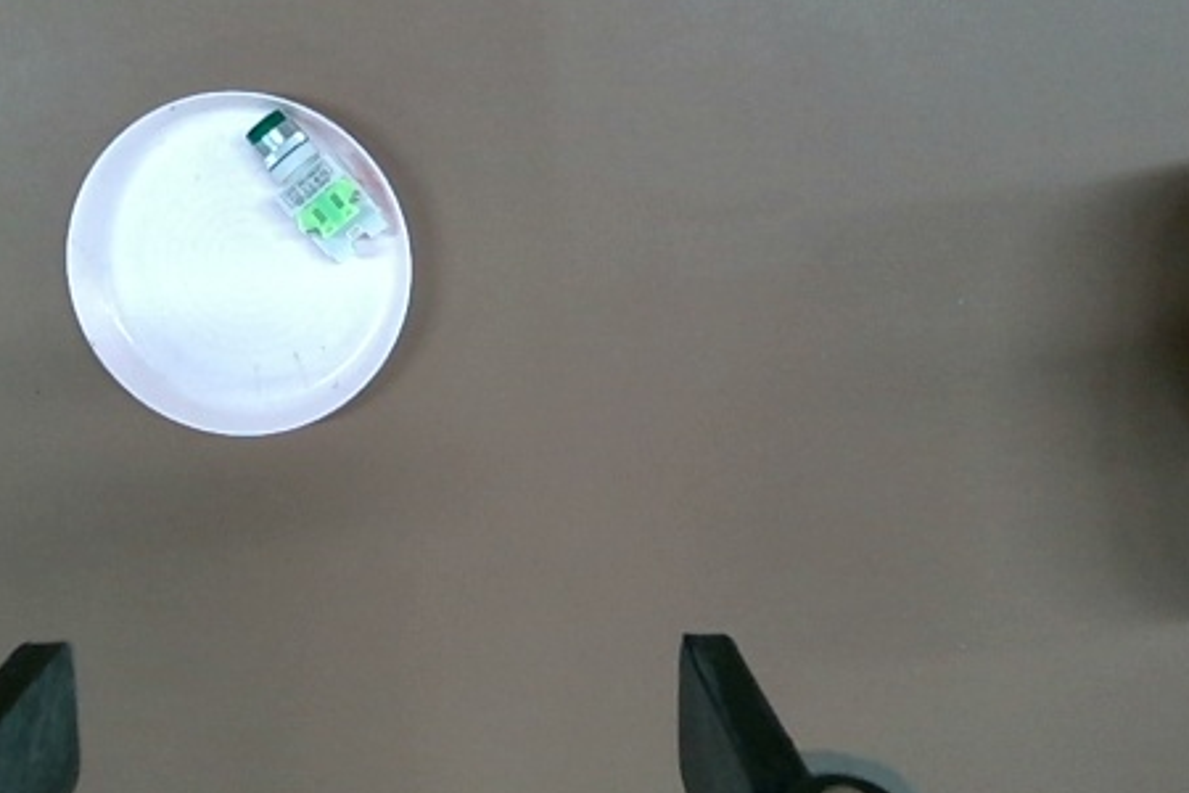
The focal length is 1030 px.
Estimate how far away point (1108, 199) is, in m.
0.54
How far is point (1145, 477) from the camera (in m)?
0.56
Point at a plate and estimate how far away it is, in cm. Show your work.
Pixel: (215, 313)
Edge pixels: (67, 264), (410, 264)
Size in pixels = 410 - 67 = 343 px
True size ≈ 18.5 cm
Depth = focal length · true size / size in pixels = 1030 · 18.5 / 343 = 55.6 cm
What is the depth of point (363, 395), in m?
0.57
